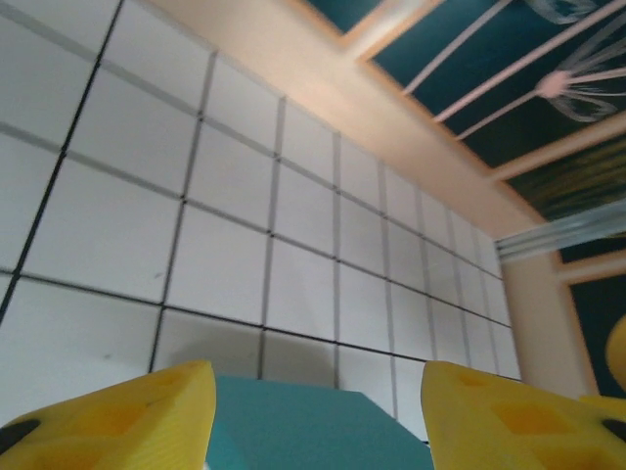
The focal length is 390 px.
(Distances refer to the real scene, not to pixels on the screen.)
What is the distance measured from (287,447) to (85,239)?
0.677 ft

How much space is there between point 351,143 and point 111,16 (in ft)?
1.10

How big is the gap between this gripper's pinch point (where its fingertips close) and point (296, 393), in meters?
0.25

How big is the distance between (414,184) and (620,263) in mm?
417

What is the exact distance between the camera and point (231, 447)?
213 millimetres

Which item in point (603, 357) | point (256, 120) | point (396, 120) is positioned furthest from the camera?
point (603, 357)

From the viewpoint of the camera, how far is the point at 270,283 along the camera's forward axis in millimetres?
394

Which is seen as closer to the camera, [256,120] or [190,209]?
[190,209]

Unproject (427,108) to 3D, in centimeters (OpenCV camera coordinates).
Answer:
(15.5, -17.1, 51.2)

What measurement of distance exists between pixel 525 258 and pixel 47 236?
2.806ft

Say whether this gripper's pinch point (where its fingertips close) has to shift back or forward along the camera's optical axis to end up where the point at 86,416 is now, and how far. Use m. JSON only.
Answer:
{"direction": "back", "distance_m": 0.027}

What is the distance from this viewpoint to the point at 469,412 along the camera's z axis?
2.60 inches

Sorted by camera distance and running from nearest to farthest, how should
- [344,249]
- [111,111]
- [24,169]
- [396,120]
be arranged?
[24,169]
[111,111]
[344,249]
[396,120]

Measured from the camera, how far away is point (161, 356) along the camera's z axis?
0.979 feet

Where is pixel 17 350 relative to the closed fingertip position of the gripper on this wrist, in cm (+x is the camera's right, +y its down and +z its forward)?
(-18.6, 3.7, 14.7)

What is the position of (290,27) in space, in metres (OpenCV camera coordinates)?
(-0.023, -0.225, 0.414)

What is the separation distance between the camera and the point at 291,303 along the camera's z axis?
15.94 inches

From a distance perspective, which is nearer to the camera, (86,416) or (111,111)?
(86,416)

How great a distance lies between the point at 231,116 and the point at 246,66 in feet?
0.25

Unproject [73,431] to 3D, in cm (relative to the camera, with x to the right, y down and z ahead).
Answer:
(-3.8, 3.1, 6.2)

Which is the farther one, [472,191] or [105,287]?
[472,191]

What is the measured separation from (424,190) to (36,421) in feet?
2.23

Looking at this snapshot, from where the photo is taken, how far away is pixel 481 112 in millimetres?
517

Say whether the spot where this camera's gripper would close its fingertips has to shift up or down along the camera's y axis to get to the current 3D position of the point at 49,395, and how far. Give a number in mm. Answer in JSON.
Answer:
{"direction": "down", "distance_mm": 66}

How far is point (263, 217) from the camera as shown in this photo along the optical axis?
41.4 centimetres

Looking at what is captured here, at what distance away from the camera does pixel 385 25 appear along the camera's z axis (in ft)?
1.34

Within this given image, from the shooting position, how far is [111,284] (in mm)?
290
